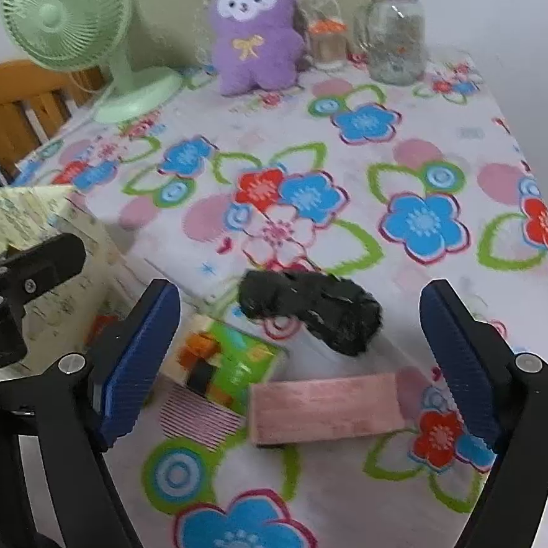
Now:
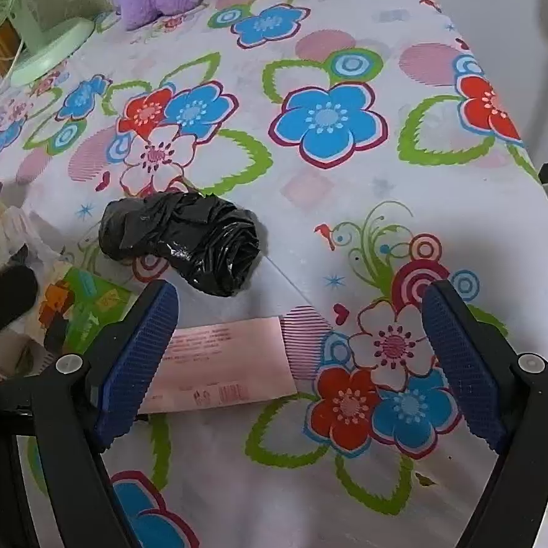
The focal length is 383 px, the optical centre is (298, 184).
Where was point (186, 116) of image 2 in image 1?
[302, 201]
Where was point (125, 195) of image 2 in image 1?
[251, 263]
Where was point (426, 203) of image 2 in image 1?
[497, 298]
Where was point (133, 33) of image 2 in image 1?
[230, 100]
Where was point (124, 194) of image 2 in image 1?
[250, 262]
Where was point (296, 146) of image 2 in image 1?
[401, 244]
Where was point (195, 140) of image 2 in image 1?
[313, 224]
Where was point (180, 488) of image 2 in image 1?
[306, 500]
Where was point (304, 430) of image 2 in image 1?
[407, 454]
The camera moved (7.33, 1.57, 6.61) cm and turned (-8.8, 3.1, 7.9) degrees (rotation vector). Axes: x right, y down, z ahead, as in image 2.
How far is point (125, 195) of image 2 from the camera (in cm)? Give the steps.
Same point in image 1: (251, 263)
Lens distortion: too large to triangulate
Estimated depth ~ 25.7 cm
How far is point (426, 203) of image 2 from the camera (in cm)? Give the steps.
Same point in image 1: (497, 298)
Lens distortion: too large to triangulate
Estimated depth ~ 20.4 cm
